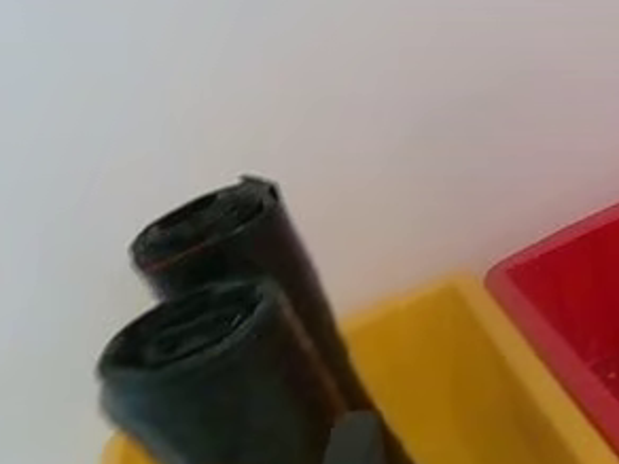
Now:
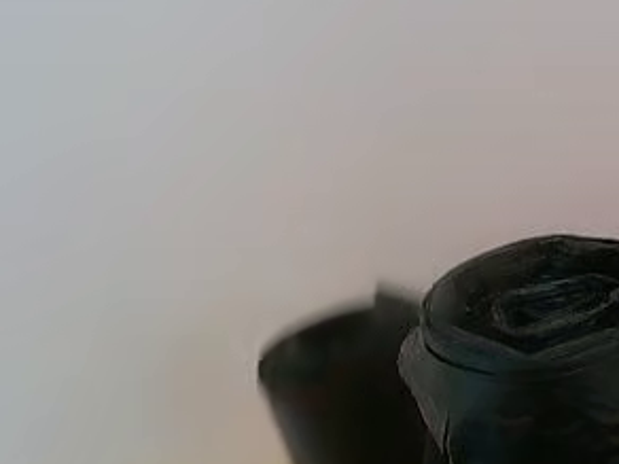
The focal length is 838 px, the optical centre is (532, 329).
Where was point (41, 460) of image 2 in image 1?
[19, 363]
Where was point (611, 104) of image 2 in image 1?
out of view
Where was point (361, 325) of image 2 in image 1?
[209, 211]
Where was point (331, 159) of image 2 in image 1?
[204, 80]
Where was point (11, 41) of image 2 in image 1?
out of view
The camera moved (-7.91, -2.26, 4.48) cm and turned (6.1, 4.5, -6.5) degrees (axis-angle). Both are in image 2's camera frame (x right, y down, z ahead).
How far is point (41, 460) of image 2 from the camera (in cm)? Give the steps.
Same point in image 1: (19, 363)
Lens distortion: small
Corrected for the turn = (19, 363) rotated by (-6.1, -4.5, 6.5) degrees = (-86, 391)
Shift in x = -86 − 41 = -127 px
Pixels from centre = -86 − 532 = -618 px
Depth = (focal length × move right − pixels from centre × move ahead) / shift = (838 × (-7.91) − (-618) × 4.48) / (-127) = (-6628.58 − (-2768.64)) / (-127) = -3859.94 / (-127) = 30.4 cm
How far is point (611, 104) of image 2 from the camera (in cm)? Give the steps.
Same point in image 1: out of view, so can't triangulate
Estimated depth ≈ 32.7 cm
